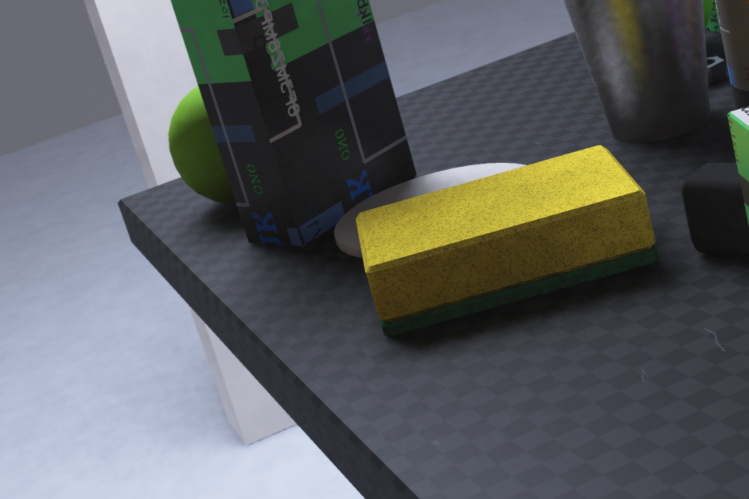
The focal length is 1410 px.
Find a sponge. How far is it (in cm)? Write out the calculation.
Pixel: (504, 239)
Edge pixels: (366, 277), (646, 198)
Size in pixels = sqrt((646 - 366)^2 + (277 - 198)^2) = 291 px
Physical size: about 11.0 cm
Distance from the camera = focal length * physical size / size in pixels = 1410 * 11.0 / 291 = 53.3 cm
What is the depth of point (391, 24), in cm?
518.3
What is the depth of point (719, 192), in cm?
51.6
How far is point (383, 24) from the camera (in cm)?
522.3
